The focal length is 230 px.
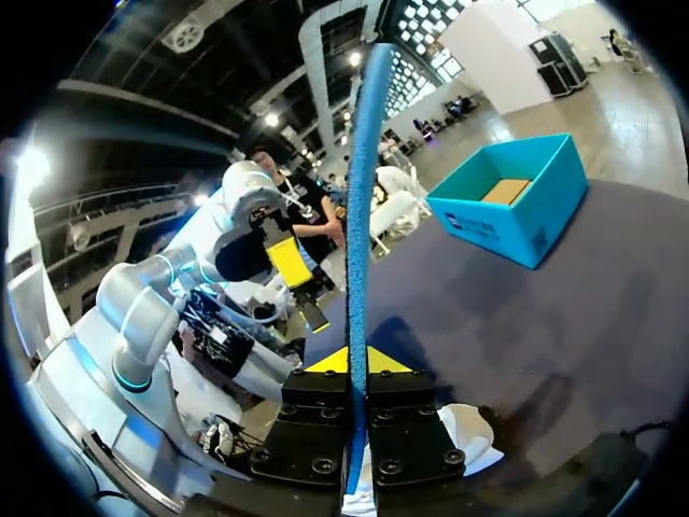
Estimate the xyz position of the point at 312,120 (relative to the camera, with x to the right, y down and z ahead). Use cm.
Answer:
(-153.5, -473.3, 621.4)

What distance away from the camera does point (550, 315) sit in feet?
0.833

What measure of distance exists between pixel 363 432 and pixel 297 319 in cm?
383.9

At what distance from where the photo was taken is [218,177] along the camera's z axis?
5.177 metres

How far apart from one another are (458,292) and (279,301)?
4.035 metres

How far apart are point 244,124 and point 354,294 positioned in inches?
266.61

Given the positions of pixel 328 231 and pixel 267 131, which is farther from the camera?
pixel 267 131

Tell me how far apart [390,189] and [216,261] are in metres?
1.977

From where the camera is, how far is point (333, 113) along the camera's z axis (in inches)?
246.39

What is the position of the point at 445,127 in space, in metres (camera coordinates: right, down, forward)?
(2.742, -4.409, 5.947)

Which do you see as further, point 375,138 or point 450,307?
point 450,307

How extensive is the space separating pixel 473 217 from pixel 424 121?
290.93 inches

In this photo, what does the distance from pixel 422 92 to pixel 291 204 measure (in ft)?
22.960

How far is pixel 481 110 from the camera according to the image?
4.919 m

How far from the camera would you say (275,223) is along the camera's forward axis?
20.9 centimetres

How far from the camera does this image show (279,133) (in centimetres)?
576.4

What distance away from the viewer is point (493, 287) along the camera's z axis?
0.394m

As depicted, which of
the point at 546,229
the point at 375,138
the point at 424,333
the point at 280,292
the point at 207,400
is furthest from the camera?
the point at 280,292

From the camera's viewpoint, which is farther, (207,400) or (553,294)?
(207,400)

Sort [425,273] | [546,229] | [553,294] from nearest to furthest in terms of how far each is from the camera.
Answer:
[553,294] → [546,229] → [425,273]

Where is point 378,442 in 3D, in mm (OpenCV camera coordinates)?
(6, 54, 54)

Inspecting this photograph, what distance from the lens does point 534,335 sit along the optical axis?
0.257 metres

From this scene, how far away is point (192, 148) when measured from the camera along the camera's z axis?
12.569 feet
